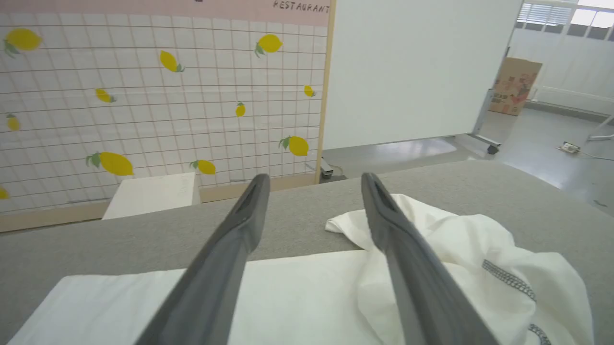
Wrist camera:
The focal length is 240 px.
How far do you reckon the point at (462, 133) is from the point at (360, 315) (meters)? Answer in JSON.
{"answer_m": 1.652}
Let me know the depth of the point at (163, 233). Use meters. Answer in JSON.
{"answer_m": 0.303}
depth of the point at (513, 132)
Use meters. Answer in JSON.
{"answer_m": 1.794}
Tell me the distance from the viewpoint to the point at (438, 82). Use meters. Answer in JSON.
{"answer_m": 1.231}
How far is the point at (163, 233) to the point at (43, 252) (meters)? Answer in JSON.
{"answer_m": 0.137}
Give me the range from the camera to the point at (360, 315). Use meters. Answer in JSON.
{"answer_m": 0.215}
